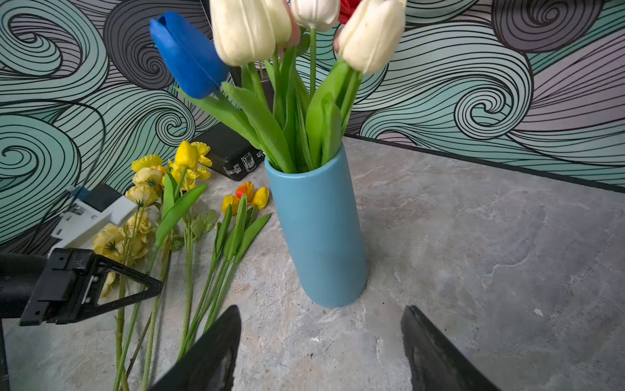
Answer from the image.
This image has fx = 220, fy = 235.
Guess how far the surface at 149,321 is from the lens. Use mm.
344 mm
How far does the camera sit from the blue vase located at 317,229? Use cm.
21.3 cm
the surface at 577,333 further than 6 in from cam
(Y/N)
Y
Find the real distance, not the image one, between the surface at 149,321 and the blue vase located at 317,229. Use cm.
33.3 cm
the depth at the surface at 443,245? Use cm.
34.8 cm
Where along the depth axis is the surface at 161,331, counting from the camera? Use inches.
13.1 in
